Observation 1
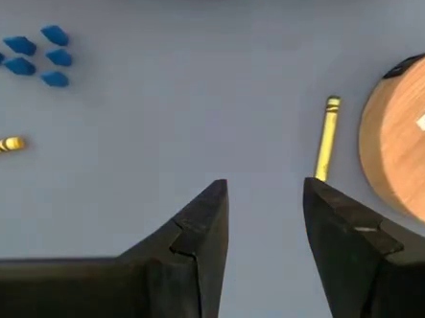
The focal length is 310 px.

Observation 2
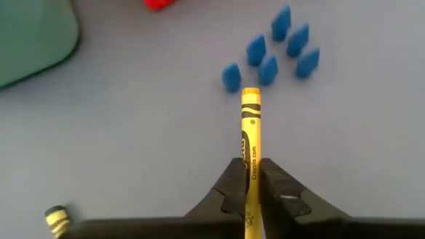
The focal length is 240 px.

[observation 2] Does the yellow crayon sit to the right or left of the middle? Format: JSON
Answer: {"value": "left"}
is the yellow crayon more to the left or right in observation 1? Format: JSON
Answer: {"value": "left"}
